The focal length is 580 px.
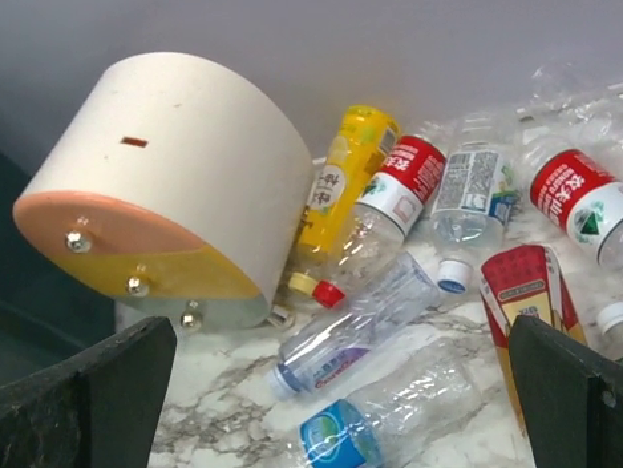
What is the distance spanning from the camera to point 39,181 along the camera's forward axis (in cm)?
49.9

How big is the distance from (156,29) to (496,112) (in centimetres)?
36.0

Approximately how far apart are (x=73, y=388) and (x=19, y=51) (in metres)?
0.667

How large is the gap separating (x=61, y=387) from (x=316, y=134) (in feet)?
2.025

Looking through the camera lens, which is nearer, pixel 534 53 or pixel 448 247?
pixel 448 247

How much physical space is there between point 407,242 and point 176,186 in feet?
0.804

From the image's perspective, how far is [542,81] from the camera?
0.550 meters

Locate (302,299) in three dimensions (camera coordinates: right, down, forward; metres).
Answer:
(-0.008, 0.071, 0.621)

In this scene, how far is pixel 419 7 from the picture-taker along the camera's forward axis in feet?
1.783

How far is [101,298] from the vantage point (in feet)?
2.487

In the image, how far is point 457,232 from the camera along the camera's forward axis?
50.6cm

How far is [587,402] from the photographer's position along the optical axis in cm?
9.4

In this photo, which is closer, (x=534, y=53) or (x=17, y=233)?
(x=534, y=53)

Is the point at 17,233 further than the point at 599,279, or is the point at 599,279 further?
the point at 17,233

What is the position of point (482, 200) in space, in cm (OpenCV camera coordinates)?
(15.3, -3.0, 50.0)

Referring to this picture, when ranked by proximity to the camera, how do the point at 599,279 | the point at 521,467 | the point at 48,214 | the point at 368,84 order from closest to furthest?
the point at 521,467 < the point at 599,279 < the point at 48,214 < the point at 368,84

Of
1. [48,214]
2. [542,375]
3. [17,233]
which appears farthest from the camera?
[17,233]

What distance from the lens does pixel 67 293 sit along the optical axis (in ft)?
2.294

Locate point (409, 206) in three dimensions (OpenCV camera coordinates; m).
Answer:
(0.098, -0.027, 0.566)

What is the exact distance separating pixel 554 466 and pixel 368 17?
1.702ft

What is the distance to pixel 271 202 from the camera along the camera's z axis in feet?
1.781

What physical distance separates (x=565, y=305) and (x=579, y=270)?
0.273ft

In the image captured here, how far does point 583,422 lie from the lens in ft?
0.315
